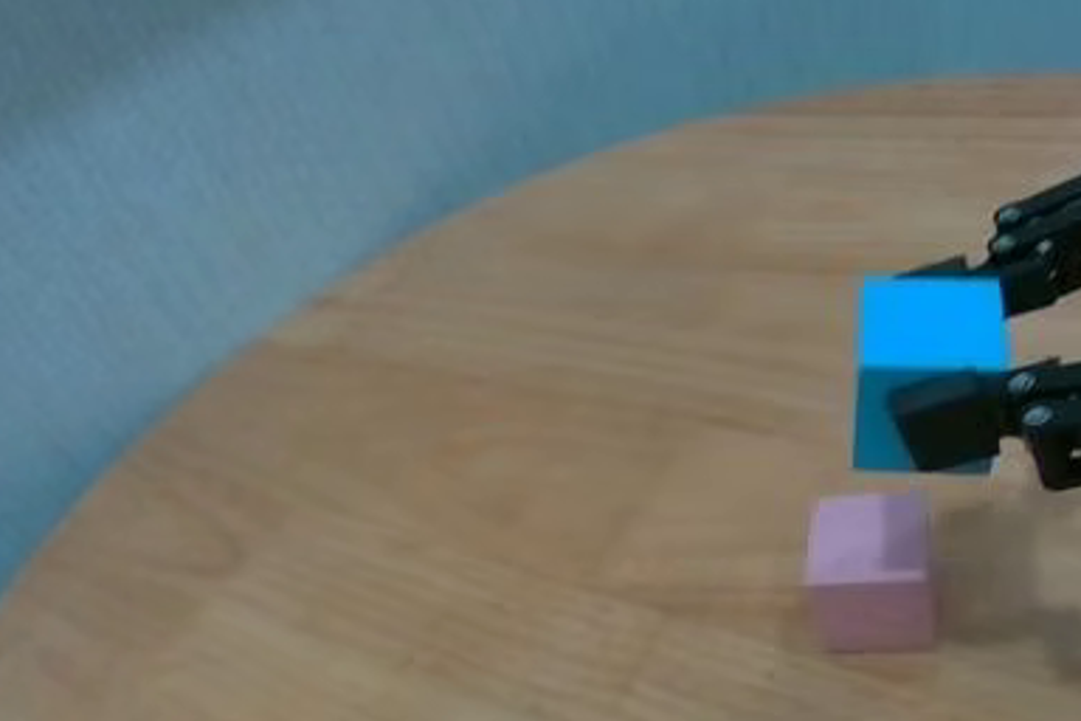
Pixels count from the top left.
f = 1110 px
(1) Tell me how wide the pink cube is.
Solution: 1.2 inches
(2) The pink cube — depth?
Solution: 10.9 inches
